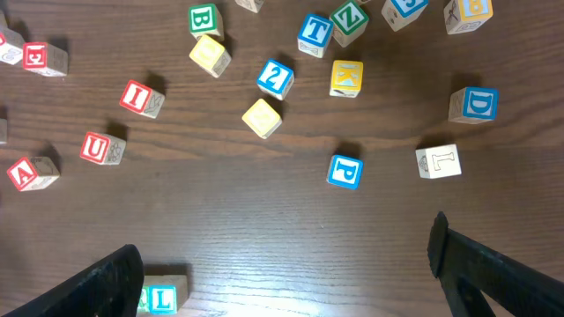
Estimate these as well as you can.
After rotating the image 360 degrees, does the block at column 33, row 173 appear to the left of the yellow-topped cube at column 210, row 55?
yes

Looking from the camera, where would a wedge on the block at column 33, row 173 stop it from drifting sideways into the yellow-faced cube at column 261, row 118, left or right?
right

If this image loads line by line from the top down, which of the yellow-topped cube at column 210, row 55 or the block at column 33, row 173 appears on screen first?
the yellow-topped cube

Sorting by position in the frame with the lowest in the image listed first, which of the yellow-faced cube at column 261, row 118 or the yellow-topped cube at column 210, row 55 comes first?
the yellow-faced cube

